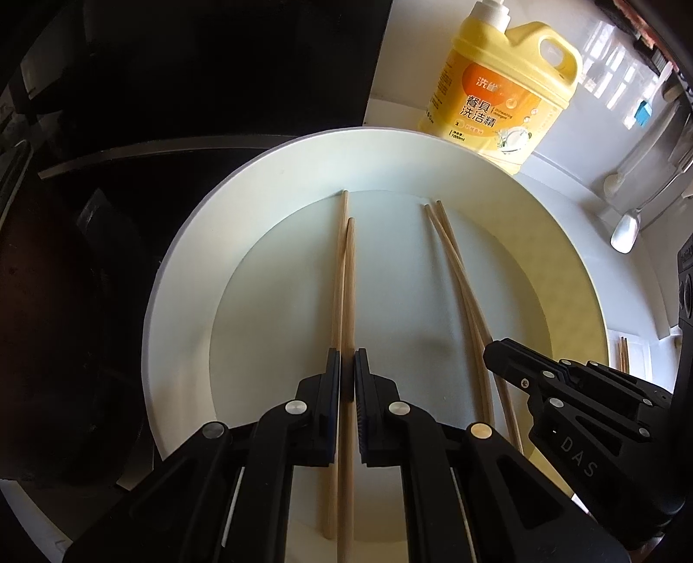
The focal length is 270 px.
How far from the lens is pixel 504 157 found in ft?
0.761

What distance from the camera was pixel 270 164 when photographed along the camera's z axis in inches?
5.42

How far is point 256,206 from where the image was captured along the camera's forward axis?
0.496 feet

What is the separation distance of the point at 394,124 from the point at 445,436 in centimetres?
33.5

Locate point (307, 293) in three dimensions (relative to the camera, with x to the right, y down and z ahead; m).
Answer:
(-0.024, 0.002, 0.163)

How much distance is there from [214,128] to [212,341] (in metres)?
0.234

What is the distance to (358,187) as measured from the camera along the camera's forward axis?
0.644ft

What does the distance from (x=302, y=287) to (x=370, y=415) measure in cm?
10.2

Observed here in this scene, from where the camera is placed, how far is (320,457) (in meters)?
0.064

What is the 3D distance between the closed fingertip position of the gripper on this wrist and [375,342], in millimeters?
32

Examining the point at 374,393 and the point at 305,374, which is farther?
the point at 305,374

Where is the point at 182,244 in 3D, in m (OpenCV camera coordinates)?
(-0.076, -0.021, 0.106)

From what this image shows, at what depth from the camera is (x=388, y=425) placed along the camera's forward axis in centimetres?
7.3

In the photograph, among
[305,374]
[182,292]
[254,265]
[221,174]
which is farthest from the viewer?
[221,174]

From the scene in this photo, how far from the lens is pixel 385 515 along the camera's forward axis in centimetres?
11.4

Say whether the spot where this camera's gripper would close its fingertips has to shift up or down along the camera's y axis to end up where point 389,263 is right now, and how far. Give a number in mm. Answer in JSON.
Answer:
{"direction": "up", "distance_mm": 52}

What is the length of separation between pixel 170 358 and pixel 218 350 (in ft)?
0.142

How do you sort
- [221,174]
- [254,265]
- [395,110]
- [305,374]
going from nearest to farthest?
1. [305,374]
2. [254,265]
3. [221,174]
4. [395,110]

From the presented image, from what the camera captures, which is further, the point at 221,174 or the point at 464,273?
the point at 221,174

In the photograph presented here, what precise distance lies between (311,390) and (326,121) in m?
0.247

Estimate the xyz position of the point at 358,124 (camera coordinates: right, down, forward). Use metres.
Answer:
(0.012, -0.166, 0.231)

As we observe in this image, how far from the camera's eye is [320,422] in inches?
2.90

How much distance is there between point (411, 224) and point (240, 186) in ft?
0.417

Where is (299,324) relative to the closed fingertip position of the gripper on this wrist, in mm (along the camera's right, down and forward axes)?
(-28, -14, 24)

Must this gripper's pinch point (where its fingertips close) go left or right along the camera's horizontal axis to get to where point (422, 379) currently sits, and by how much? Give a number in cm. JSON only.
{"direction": "right", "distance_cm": 4.6}

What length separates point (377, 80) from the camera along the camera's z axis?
242 mm

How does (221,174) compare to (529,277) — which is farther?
(221,174)
